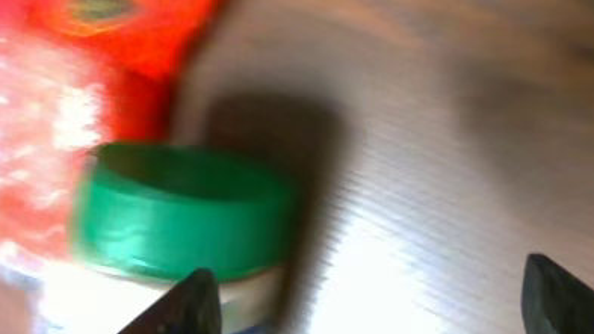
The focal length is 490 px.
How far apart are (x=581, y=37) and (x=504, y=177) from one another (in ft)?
0.168

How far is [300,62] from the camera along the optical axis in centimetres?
18.3

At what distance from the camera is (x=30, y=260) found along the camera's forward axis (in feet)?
0.674

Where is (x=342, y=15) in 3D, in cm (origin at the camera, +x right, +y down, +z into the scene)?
(1.7, -5.5, 17.4)

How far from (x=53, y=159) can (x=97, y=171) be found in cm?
5.3

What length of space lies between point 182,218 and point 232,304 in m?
0.032

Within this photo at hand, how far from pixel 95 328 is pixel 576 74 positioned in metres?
0.161

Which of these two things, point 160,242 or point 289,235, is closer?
point 160,242

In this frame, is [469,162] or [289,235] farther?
[289,235]

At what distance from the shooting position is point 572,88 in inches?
5.70

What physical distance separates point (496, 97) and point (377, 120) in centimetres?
4.2

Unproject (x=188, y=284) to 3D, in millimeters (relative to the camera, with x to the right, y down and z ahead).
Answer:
(-18, 20, 89)

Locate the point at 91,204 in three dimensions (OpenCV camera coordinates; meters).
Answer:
(-0.058, 0.010, 0.149)

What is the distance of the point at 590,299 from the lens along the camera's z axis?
71 mm

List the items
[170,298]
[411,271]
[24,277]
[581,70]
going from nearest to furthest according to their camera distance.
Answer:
1. [170,298]
2. [581,70]
3. [411,271]
4. [24,277]

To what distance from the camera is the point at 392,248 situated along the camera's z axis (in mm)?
176

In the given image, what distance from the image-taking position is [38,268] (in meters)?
0.205

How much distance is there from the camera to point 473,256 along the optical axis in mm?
164

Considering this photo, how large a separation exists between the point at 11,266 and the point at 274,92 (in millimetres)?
125

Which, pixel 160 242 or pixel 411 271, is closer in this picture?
pixel 160 242

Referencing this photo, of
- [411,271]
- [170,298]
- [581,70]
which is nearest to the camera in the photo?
[170,298]

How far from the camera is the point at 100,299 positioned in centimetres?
14.5

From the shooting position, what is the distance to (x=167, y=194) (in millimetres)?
144
